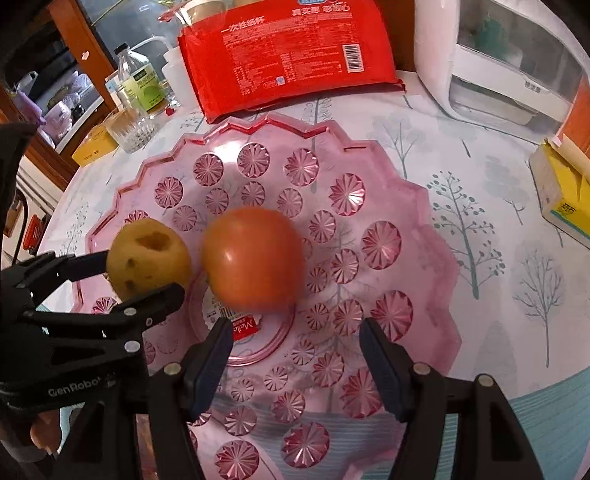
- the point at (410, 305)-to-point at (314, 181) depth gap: 66 millimeters.
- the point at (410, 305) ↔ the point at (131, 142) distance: 467 millimeters.
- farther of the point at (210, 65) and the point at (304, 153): The point at (210, 65).
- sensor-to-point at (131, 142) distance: 328 millimeters.
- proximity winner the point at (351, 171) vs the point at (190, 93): The point at (351, 171).
